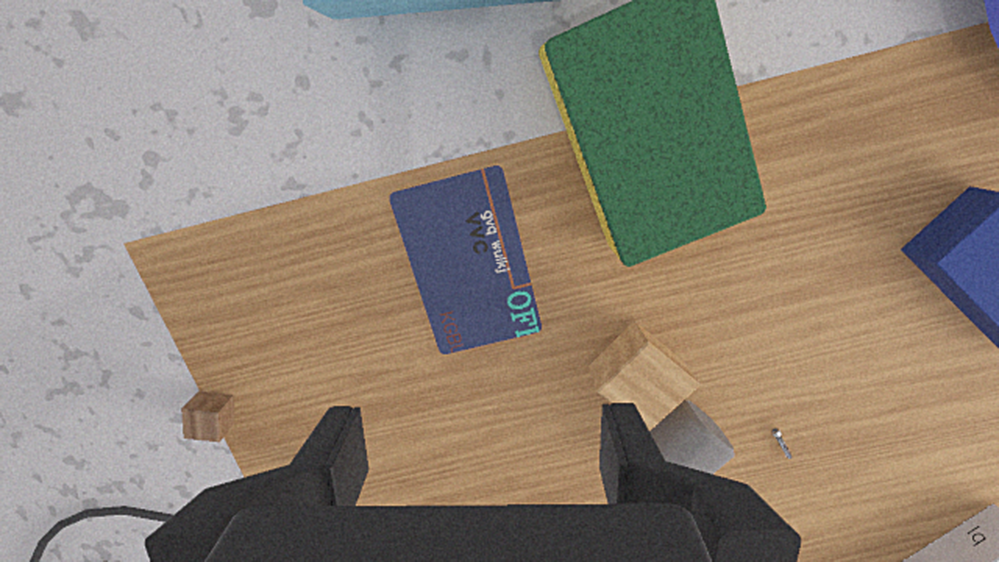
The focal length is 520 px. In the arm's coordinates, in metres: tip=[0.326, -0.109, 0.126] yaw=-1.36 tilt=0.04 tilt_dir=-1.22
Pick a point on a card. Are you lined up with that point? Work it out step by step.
Card: at (467, 259)
Spot straight below the gripper: (483, 295)
Error right in the picture ≈ -0.007 m
Error up in the picture ≈ 0.018 m
Picture right, in the arm's axes = (cos(yaw), sin(yaw)) = (cos(-1.36), sin(-1.36)) = (0.209, -0.978)
Picture up, in the arm's axes = (-sin(yaw), cos(yaw)) = (0.978, 0.209)
Move = error right × picture right + error up × picture up = -0.007 × (0.209, -0.978) + 0.018 × (0.978, 0.209) = (0.016, 0.011) m
Target = tip + move = (0.326, -0.109) + (0.016, 0.011) = (0.342, -0.098) m
Distance to move = √(0.016² + 0.011²) = 0.019 m
Lined up (within 0.02 m)? 0.019 < 0.02, so yes
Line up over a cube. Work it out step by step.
Cube: at (208, 416)
Spot straight below the gripper: (483, 295)
Error right in the picture ≈ -0.138 m
Error up in the picture ≈ -0.052 m
Picture right, in the arm's axes = (cos(yaw), sin(yaw)) = (cos(-1.36), sin(-1.36)) = (0.209, -0.978)
Picture up, in the arm's axes = (-sin(yaw), cos(yaw)) = (0.978, 0.209)
Move = error right × picture right + error up × picture up = -0.138 × (0.209, -0.978) + (-0.052) × (0.978, 0.209) = (-0.080, 0.124) m
Target = tip + move = (0.326, -0.109) + (-0.080, 0.124) = (0.246, 0.015) m
Distance to move = √((-0.080)² + 0.124²) = 0.148 m
Lined up already (within 0.02 m)? 0.148 ≥ 0.02, so no
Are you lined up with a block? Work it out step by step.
Block: at (642, 375)
Spot straight below the gripper: (483, 295)
Error right in the picture ≈ 0.073 m
Error up in the picture ≈ -0.034 m
Picture right, in the arm's axes = (cos(yaw), sin(yaw)) = (cos(-1.36), sin(-1.36)) = (0.209, -0.978)
Picture up, in the arm's axes = (-sin(yaw), cos(yaw)) = (0.978, 0.209)
Move = error right × picture right + error up × picture up = 0.073 × (0.209, -0.978) + (-0.034) × (0.978, 0.209) = (-0.018, -0.079) m
Target = tip + move = (0.326, -0.109) + (-0.018, -0.079) = (0.308, -0.188) m
Distance to move = √((-0.018)² + (-0.079)²) = 0.081 m
Lined up (within 0.02 m)? 0.081 ≥ 0.02, so no
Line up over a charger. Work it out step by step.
Charger: at (692, 439)
Spot straight below the gripper: (483, 295)
Error right in the picture ≈ 0.098 m
Error up in the picture ≈ -0.067 m
Picture right, in the arm's axes = (cos(yaw), sin(yaw)) = (cos(-1.36), sin(-1.36)) = (0.209, -0.978)
Picture up, in the arm's axes = (-sin(yaw), cos(yaw)) = (0.978, 0.209)
Move = error right × picture right + error up × picture up = 0.098 × (0.209, -0.978) + (-0.067) × (0.978, 0.209) = (-0.045, -0.110) m
Target = tip + move = (0.326, -0.109) + (-0.045, -0.110) = (0.281, -0.219) m
Distance to move = √((-0.045)² + (-0.110)²) = 0.119 m
Lined up already (within 0.02 m)? 0.119 ≥ 0.02, so no
